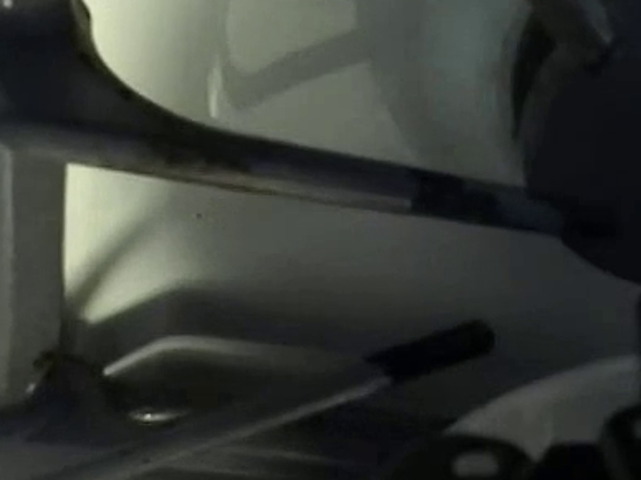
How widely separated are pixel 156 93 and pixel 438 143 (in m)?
0.05

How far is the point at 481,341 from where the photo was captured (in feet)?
0.73

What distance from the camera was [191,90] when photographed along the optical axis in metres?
0.23

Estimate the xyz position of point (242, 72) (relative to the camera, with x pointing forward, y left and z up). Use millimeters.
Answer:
(224, 13, 30)

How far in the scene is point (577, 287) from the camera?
0.26m

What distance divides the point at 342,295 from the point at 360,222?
0.02 meters

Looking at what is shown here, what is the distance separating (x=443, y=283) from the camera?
0.855 feet

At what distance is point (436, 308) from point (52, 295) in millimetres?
77

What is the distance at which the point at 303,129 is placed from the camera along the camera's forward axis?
9.20 inches

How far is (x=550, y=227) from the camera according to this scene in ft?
0.64

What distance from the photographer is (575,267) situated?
254 mm

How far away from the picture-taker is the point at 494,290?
0.26 meters

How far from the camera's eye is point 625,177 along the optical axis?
0.20m

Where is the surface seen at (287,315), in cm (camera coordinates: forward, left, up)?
(27.0, 0.6, -1.6)

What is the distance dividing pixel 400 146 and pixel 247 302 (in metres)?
0.05

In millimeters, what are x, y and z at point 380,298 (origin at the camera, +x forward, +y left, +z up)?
(266, -13, -13)

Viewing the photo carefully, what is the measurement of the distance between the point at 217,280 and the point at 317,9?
0.07m
